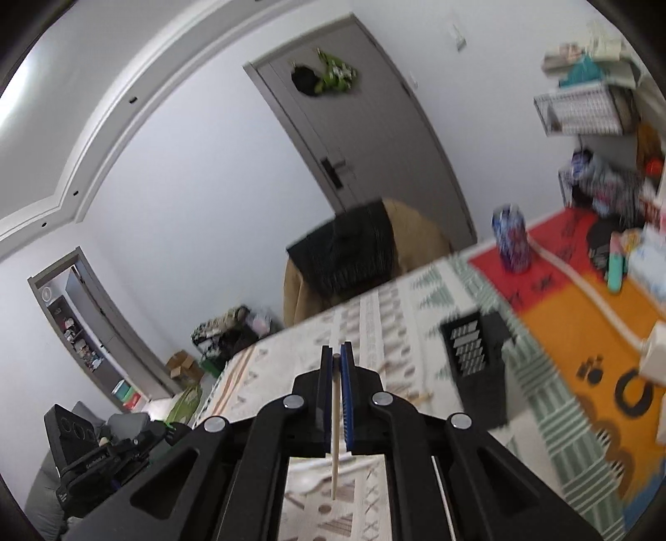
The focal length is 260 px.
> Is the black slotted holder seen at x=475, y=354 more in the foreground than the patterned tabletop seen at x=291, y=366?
Yes.
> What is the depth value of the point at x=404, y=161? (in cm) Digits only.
153.7
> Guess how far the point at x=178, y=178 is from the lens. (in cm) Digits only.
160.5
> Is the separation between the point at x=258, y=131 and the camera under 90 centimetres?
No.
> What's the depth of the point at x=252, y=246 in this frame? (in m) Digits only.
1.854
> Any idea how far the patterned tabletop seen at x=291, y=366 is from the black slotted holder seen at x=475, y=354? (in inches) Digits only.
15.8
